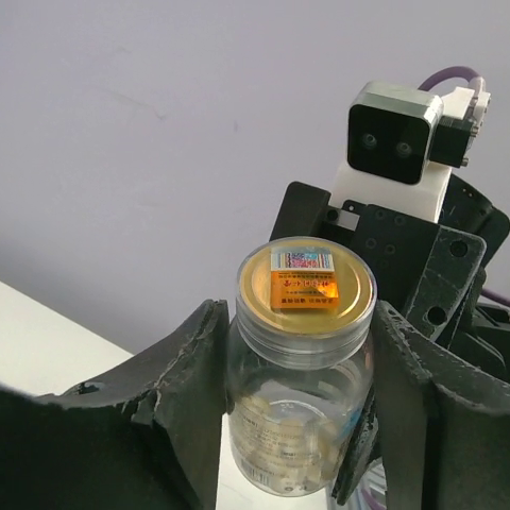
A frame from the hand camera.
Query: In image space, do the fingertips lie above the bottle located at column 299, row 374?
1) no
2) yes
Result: 2
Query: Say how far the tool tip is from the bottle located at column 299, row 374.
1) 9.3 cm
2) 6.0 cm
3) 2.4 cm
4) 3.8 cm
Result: 4
